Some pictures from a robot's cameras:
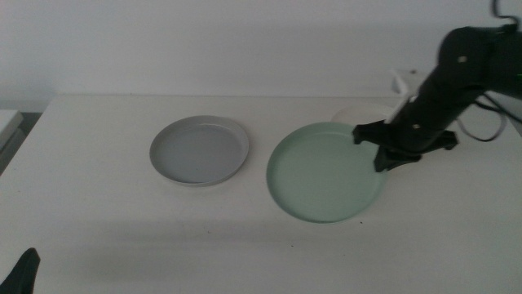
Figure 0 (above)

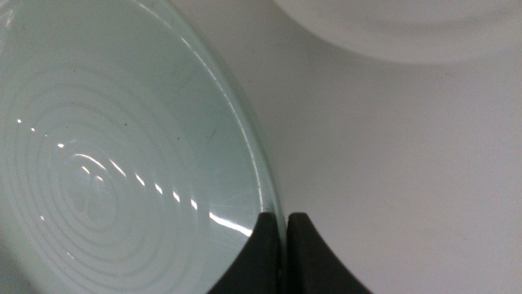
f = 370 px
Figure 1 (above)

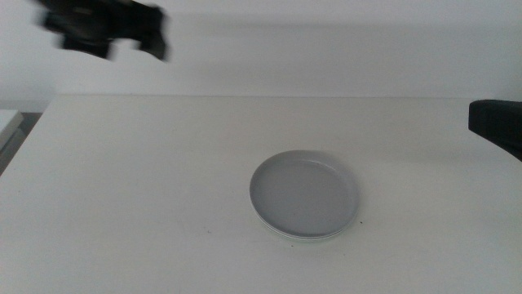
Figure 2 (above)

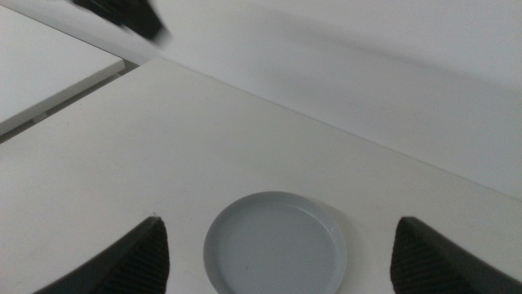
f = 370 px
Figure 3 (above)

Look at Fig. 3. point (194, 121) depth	0.70 m
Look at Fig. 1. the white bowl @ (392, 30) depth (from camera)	0.18 m
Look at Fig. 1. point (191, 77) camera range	0.14 m
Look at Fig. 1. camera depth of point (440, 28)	0.18 m
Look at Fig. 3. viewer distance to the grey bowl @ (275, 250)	0.51 m
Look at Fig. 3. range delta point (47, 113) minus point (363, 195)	0.20 m
